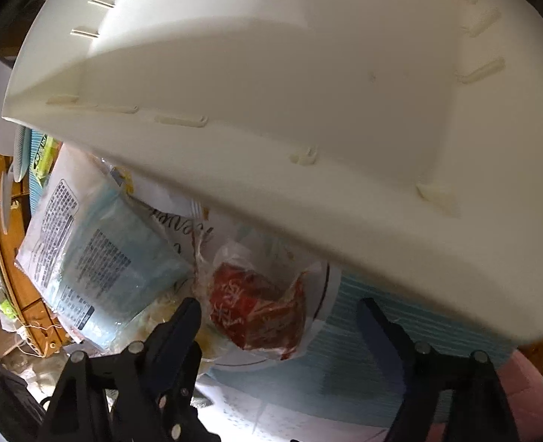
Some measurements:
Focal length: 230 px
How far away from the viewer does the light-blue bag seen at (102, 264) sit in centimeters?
11.8
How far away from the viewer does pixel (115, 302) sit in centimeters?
13.0
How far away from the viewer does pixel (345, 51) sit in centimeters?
8.8
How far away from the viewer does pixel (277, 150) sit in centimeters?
10.6
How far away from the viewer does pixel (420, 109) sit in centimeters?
8.5
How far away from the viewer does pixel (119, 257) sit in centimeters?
11.9
